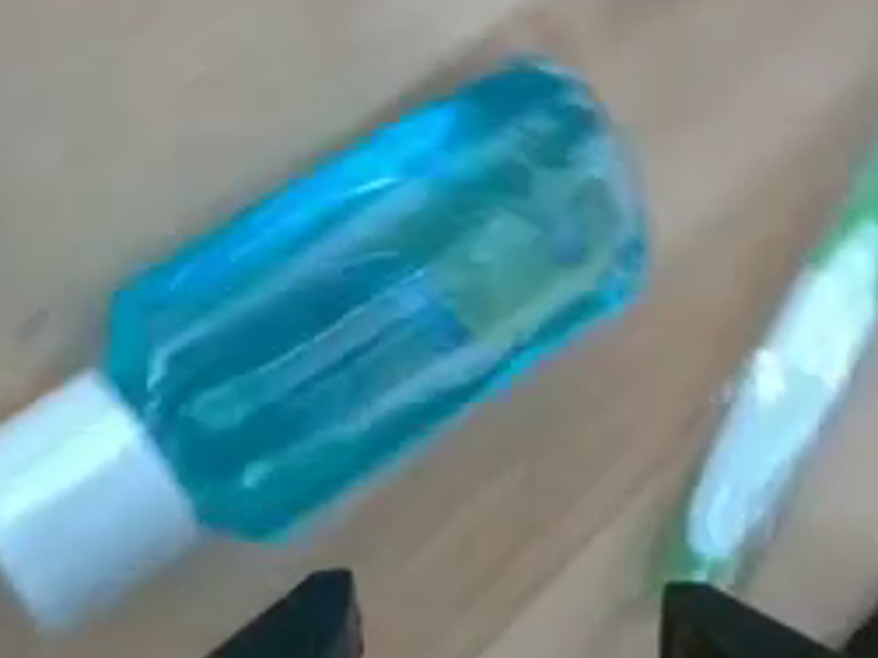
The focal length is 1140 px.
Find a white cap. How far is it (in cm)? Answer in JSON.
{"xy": [61, 488], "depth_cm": 12.3}
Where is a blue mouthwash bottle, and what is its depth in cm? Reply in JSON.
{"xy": [334, 323], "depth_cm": 13.2}
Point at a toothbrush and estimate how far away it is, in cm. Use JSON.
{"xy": [792, 383], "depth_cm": 18.3}
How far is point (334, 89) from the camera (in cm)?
14.2
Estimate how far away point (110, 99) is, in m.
0.13
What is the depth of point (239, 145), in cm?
13.8
